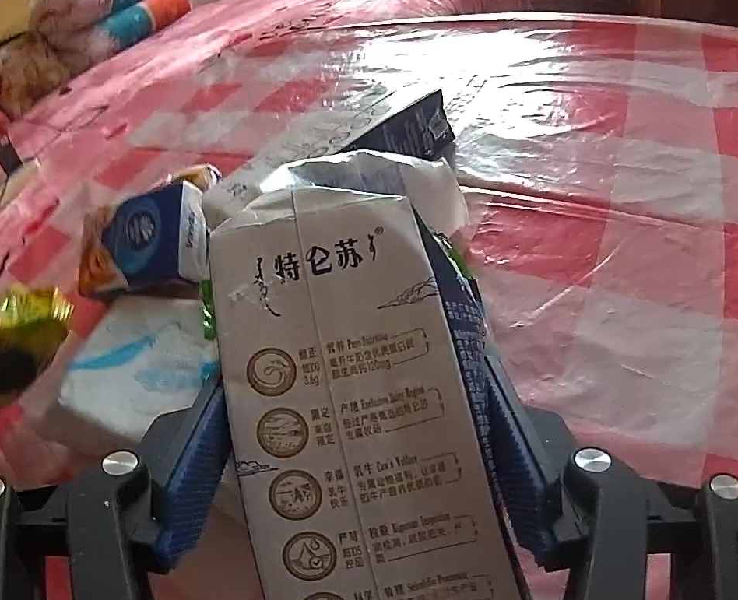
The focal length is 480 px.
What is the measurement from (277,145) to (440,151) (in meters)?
0.091

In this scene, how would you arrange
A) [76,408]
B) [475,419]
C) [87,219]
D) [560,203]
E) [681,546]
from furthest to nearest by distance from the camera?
[87,219] → [560,203] → [76,408] → [475,419] → [681,546]

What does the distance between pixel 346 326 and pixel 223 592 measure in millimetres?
104

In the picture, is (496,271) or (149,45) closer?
(496,271)

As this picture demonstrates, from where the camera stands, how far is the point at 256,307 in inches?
4.67

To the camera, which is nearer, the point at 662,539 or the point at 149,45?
the point at 662,539

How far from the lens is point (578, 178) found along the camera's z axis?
0.711 ft

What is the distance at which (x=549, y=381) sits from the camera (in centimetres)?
15.6

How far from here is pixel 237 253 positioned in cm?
12.2

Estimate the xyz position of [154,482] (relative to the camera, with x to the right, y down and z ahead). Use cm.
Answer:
(-3.9, 3.5, 7.8)

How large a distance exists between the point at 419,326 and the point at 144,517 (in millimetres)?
72

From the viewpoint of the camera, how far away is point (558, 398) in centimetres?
15.2

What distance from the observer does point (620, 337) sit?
0.519 ft

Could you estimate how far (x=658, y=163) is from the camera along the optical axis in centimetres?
20.8

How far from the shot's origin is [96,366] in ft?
0.610

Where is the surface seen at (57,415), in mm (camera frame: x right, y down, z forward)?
(-130, 53, 168)

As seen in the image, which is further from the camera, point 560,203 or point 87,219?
point 87,219

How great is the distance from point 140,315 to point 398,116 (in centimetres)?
16.1

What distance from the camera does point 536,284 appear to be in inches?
7.27

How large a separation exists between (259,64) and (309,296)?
0.419 meters

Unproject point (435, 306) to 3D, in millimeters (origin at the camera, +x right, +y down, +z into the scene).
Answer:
(15, 2, 111)

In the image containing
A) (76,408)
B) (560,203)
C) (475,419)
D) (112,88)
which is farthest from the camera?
(112,88)

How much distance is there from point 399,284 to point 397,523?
5.5 centimetres
